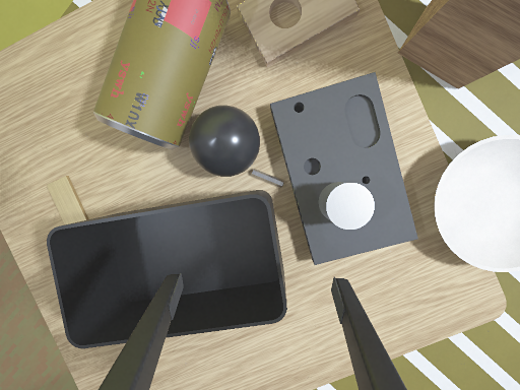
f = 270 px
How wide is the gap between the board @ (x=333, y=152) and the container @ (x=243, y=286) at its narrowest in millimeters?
20 mm.
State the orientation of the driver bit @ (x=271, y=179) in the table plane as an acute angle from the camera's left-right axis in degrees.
22 degrees.
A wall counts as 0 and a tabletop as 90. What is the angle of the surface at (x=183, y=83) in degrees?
32 degrees.
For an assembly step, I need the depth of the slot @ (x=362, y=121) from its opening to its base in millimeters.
4 mm.
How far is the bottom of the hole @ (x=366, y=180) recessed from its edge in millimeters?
9 mm.
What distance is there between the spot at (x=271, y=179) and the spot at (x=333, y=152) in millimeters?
57 mm.
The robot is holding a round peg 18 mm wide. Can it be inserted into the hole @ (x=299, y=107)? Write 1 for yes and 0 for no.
0
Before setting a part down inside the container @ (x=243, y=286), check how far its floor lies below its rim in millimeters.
68 mm.
